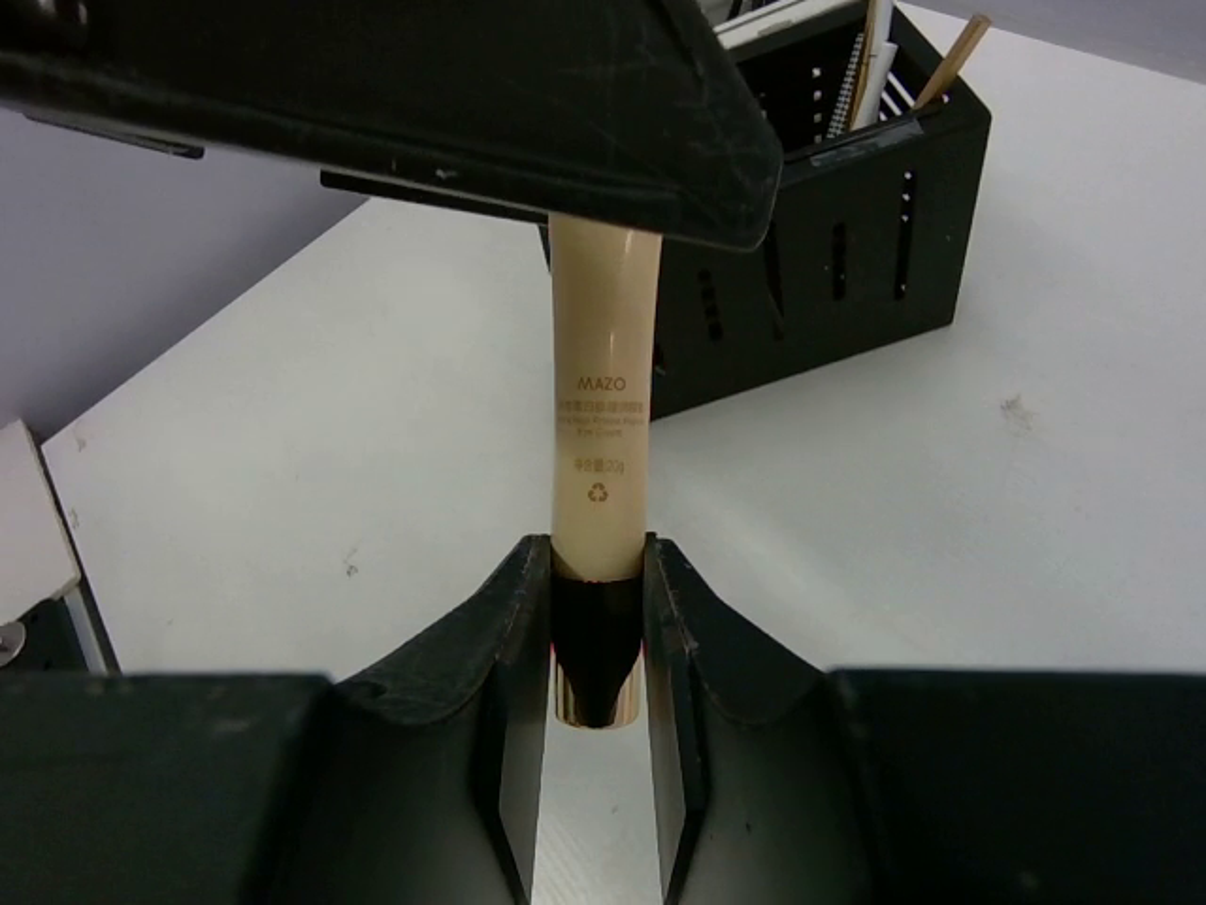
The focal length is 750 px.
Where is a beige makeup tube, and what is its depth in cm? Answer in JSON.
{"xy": [605, 264], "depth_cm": 12.8}
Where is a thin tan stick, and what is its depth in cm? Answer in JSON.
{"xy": [948, 76], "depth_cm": 29.3}
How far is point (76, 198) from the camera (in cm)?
50.5
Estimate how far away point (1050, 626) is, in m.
0.305
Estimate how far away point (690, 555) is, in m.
0.365
